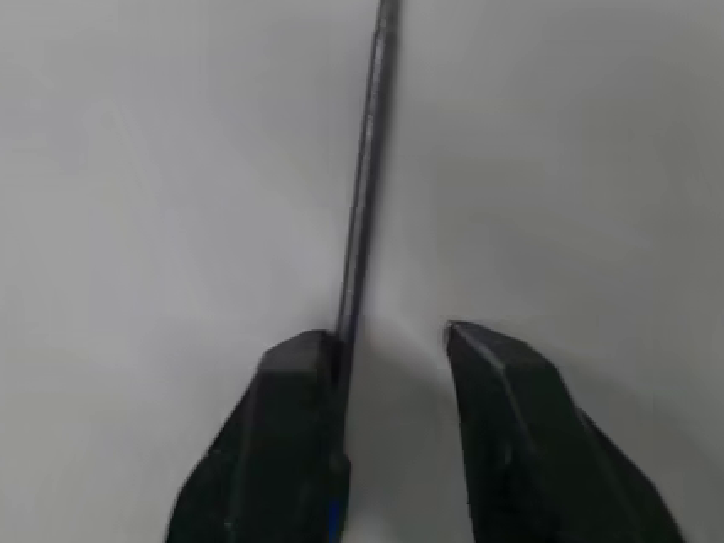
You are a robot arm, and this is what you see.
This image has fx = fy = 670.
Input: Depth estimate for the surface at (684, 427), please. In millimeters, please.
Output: 100 millimeters
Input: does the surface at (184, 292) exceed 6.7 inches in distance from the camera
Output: nope
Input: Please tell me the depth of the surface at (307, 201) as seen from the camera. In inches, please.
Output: 4.1 inches
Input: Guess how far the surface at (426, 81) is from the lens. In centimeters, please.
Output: 10.3 centimeters
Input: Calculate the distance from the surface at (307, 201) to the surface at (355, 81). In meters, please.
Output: 0.020 meters
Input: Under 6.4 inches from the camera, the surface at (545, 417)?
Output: yep
